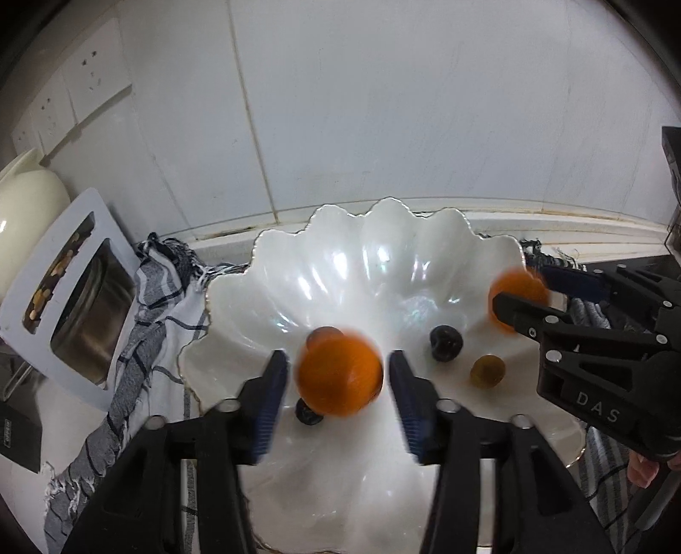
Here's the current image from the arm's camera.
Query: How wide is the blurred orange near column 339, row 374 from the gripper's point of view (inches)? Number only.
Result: 1.5
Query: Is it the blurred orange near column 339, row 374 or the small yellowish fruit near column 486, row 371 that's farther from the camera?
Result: small yellowish fruit
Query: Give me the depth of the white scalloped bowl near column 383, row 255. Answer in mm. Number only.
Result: 248
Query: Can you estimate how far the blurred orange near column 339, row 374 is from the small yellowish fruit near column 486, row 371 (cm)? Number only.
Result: 13.5
